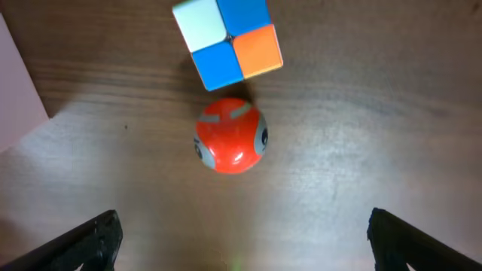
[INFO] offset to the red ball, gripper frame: 0.2 inches left, then 0.2 inches up, then 3.3 inches forward
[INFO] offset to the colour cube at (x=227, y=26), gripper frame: 0.3 inches left, then 2.7 inches up, then 3.0 inches forward
